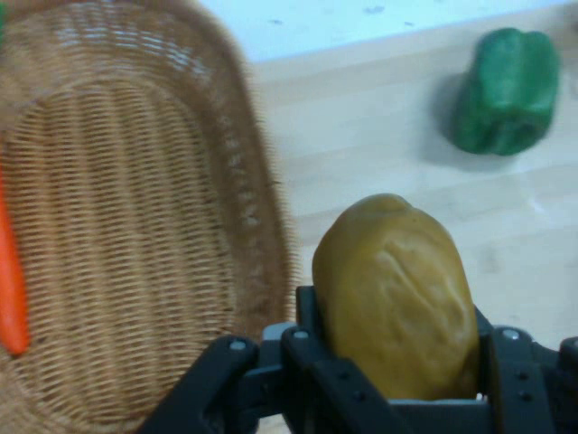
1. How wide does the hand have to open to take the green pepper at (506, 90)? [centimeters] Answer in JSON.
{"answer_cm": 6.6}
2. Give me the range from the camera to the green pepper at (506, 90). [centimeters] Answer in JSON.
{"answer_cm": 37.7}
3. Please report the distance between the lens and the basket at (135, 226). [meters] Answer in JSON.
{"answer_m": 0.394}
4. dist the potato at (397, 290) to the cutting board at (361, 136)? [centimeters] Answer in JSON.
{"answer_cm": 30.2}
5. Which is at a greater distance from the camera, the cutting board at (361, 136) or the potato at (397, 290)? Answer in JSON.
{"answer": "cutting board"}
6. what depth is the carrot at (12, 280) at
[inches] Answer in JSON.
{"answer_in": 14.2}
